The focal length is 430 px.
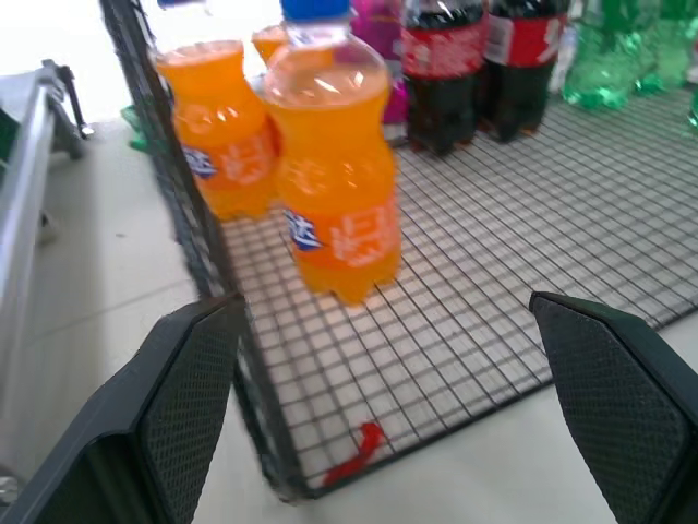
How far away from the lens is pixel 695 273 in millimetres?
241

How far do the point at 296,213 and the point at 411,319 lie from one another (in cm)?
8.7

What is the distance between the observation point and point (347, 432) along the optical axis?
0.642 ft

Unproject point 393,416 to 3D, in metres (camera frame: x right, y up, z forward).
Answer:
(0.021, -0.071, 0.199)

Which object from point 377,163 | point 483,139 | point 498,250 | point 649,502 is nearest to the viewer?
point 649,502

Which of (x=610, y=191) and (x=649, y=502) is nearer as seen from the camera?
(x=649, y=502)

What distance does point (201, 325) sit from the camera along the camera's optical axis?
79mm

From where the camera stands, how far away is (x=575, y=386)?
0.085m

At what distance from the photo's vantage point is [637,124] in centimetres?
37.7

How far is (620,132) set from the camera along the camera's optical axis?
0.370 metres

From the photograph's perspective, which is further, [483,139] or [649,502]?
[483,139]

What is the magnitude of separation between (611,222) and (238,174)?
0.820ft

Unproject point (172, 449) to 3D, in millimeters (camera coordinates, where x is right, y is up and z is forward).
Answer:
(-27, -29, 66)

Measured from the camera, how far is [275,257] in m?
0.295

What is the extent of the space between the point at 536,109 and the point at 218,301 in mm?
353

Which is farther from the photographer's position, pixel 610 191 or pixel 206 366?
pixel 610 191

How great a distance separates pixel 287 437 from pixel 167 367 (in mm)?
146

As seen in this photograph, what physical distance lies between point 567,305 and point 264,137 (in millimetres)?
240

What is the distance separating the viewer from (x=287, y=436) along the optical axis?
0.198 meters

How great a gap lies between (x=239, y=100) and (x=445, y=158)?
0.183 m

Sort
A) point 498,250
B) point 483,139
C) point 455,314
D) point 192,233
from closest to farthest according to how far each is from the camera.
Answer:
point 192,233 < point 455,314 < point 498,250 < point 483,139

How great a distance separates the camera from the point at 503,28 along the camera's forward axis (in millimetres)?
319

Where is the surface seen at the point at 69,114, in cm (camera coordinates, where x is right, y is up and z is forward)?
(-29.3, 15.6, 44.6)
